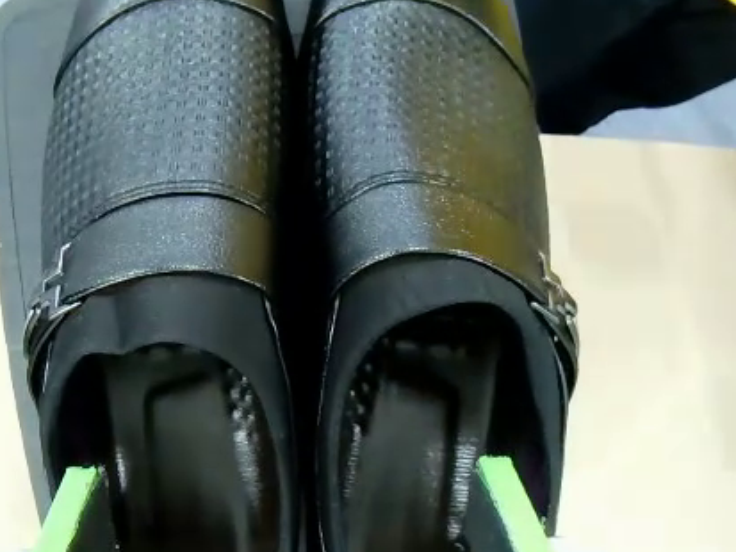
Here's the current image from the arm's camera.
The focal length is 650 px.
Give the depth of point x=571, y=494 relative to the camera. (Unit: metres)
0.32 m
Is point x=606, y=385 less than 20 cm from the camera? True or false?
False
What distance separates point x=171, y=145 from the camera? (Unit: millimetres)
161 mm
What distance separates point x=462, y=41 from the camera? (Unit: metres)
0.19 m
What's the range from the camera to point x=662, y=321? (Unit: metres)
0.35 m
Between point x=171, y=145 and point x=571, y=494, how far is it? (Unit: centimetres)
27 cm
